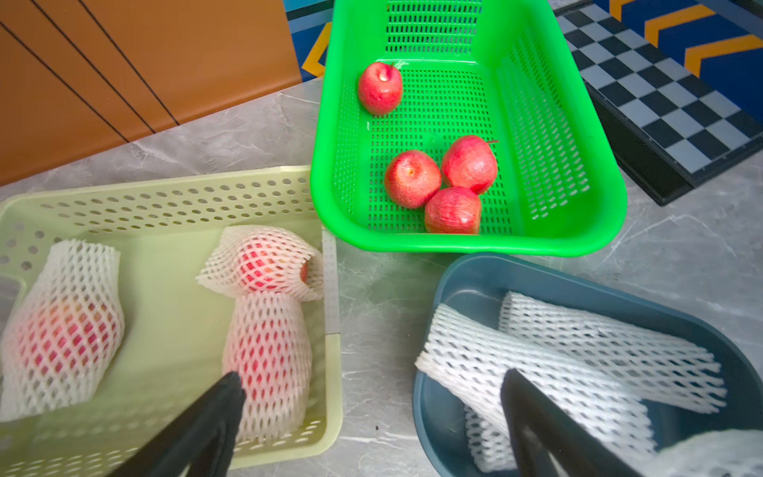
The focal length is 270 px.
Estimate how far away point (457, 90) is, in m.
0.402
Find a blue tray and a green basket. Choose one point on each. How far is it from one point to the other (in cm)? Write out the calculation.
Blue tray: pixel (475, 282), depth ~ 27.6 cm
Green basket: pixel (491, 76), depth ~ 41.8 cm
Difference across the image ~ 28.9 cm
Depth difference = 41.8 - 27.6 = 14.2 cm
Straight-line distance = sqrt(difference across the image**2 + depth difference**2) = sqrt(28.9**2 + 14.2**2) = 32.2 cm
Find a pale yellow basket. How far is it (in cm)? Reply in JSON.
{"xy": [163, 221], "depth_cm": 29.1}
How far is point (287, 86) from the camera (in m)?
0.437
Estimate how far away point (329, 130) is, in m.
0.250
